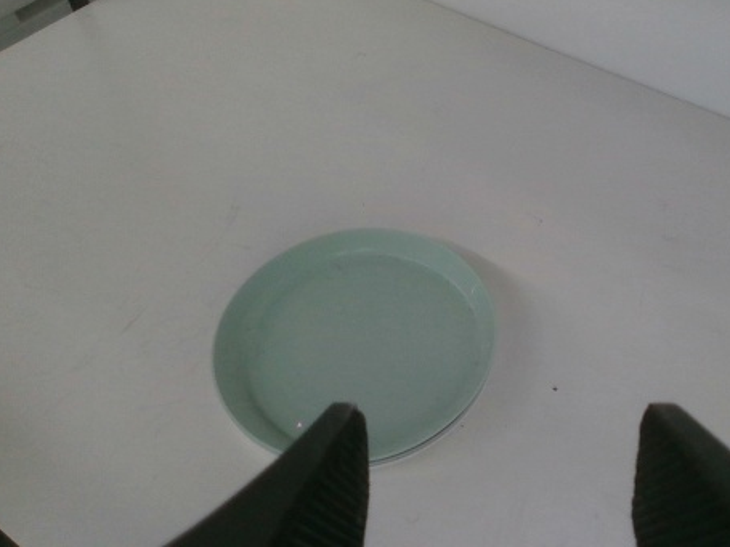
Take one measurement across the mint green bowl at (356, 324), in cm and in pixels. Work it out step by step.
Real size ≈ 18.6 cm
Opposite edges: (218, 327), (490, 358)
Size in pixels = √((490 - 218)² + (358 - 327)²) = 274 px
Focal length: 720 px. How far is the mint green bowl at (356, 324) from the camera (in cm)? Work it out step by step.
Distance from the camera = focal length · real size / size in pixels = 720 · 18.6 / 274 = 48.9 cm
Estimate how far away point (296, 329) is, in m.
0.51
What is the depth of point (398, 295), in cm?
52.8
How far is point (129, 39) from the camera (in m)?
0.73
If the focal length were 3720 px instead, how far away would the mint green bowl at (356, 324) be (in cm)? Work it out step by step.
Distance from the camera = focal length · real size / size in pixels = 3720 · 18.6 / 274 = 252.5 cm
